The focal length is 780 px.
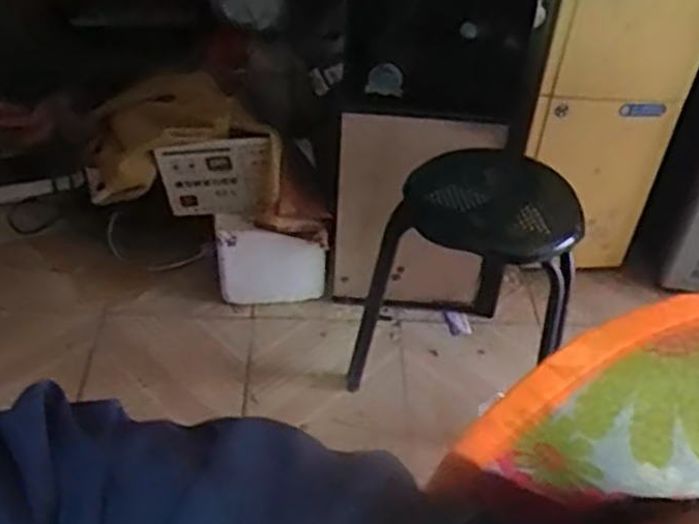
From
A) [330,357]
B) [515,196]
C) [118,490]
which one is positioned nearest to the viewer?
[118,490]

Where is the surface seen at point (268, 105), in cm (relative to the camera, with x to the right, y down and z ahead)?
(-14.7, -28.6, 143.3)

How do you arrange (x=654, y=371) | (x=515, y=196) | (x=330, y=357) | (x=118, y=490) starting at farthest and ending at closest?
(x=330, y=357), (x=515, y=196), (x=118, y=490), (x=654, y=371)

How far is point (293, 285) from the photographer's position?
1.51 metres

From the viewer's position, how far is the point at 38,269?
1.58 metres

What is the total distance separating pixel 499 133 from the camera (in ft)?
4.25

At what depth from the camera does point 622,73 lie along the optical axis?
1.34 m

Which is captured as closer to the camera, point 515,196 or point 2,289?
point 515,196

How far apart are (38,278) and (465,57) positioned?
950 mm

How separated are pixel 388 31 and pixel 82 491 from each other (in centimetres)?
101.5

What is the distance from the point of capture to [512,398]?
0.980ft

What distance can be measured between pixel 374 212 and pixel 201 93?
36.4 centimetres

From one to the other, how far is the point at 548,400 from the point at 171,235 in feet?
4.20

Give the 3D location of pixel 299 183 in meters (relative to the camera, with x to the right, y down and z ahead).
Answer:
(-0.085, -0.134, 1.344)

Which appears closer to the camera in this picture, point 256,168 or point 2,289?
point 256,168

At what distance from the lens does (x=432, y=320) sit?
1.51 metres

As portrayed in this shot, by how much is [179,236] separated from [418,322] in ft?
1.60

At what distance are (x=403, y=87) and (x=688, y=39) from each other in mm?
494

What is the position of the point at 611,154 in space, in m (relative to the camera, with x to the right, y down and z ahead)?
(0.488, -0.199, 1.445)

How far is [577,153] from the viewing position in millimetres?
1429

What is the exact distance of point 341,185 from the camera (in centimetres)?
135.5

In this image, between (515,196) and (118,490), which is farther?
(515,196)

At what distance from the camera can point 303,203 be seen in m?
1.36
